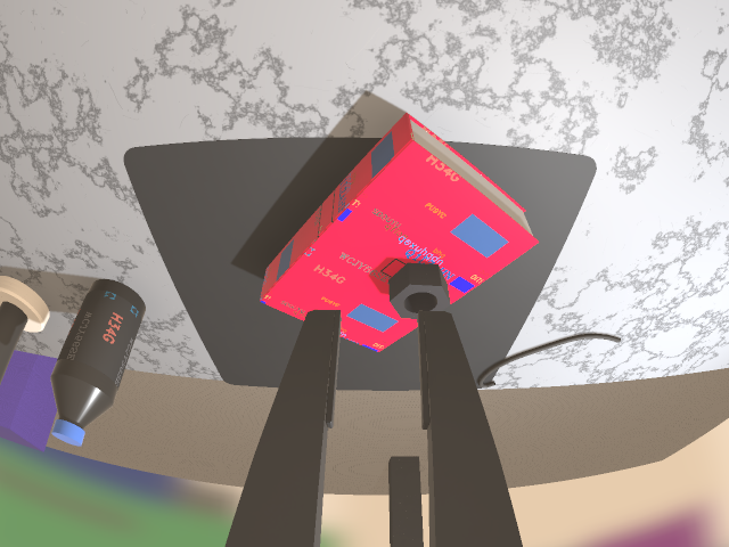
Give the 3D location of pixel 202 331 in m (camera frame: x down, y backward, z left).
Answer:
(0.062, -0.416, 0.176)

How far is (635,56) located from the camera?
195 mm

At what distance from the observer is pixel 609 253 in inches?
12.86

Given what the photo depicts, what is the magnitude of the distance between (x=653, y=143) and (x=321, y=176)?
0.813 feet

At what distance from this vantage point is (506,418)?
7.964 ft

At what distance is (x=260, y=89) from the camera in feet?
0.739

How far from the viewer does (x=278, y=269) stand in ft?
1.020

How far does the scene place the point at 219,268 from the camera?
0.343m

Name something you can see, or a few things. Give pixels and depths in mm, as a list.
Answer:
- nut (417, 283): 273 mm
- bottle (95, 357): 303 mm
- book (396, 231): 264 mm

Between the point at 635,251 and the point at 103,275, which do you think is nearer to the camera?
the point at 635,251

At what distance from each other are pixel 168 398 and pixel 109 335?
7.455 feet

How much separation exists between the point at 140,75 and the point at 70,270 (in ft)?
0.797

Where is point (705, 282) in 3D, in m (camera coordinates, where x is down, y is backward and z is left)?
(0.010, -0.357, -0.394)

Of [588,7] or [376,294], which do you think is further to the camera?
[376,294]

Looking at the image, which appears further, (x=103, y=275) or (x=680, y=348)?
(x=680, y=348)

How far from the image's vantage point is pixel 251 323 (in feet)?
1.322

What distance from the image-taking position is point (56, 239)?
1.027 ft

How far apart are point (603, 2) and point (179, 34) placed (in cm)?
24.9
